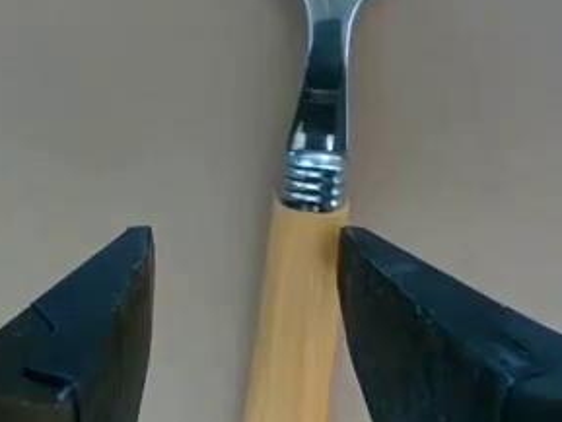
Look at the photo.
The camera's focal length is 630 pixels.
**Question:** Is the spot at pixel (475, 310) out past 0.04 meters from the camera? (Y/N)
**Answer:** Y

